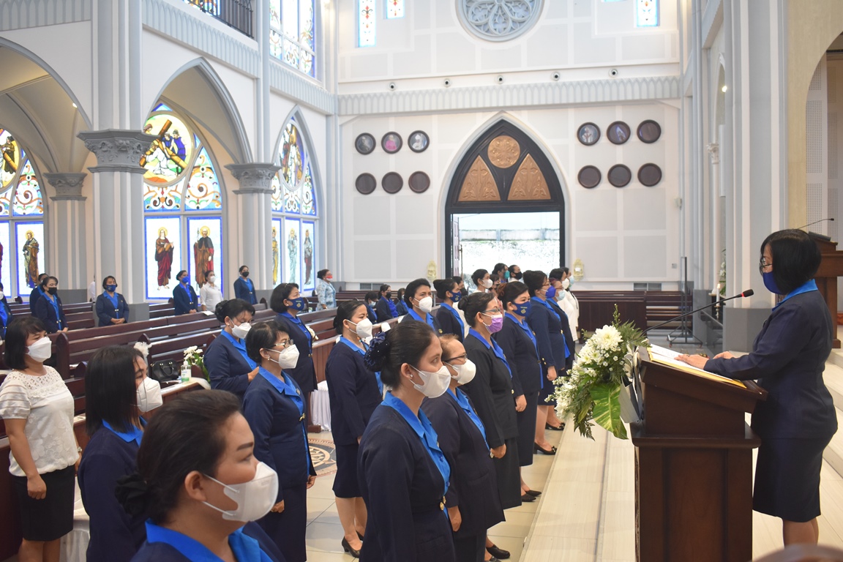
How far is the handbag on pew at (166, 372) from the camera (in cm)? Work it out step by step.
Opposite edges: (149, 370), (179, 370)
Physical size: about 26.8 cm
Size in the image = 179 - 149 = 30 px
Focal length: about 740 px
Distance = focal length * physical size / size in the image = 740 * 26.8 / 30 = 661.1 cm
